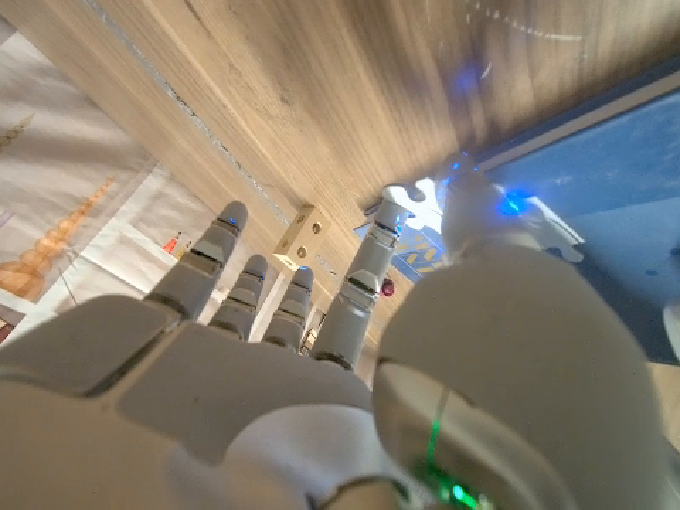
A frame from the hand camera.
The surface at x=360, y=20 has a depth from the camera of 5.7 in.
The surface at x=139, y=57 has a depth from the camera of 10.7 in.
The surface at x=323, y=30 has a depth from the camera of 6.3 in.
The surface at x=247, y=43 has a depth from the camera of 7.6 in.
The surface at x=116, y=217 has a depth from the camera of 18.8 in.
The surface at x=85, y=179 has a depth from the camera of 17.5 in.
